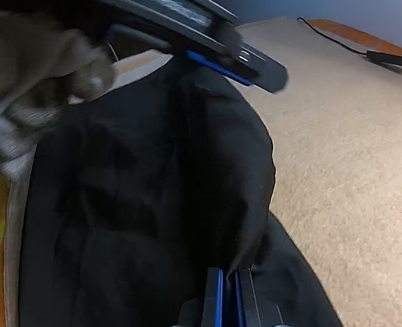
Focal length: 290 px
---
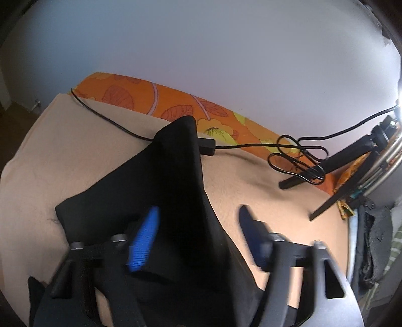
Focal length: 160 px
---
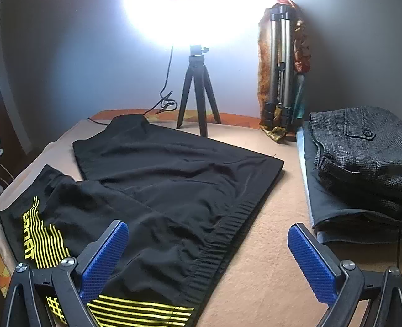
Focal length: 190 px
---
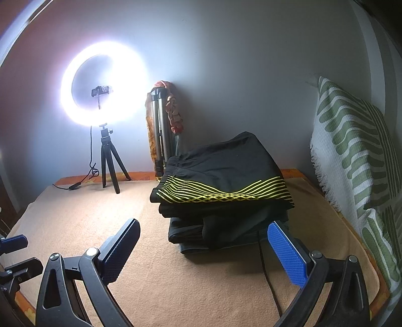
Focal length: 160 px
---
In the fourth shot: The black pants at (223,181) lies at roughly 11.6 in from the camera.
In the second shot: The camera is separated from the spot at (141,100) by 8.3 in.
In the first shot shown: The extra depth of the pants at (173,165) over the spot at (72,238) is 1.3 in.
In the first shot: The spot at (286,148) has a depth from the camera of 8.6 in.
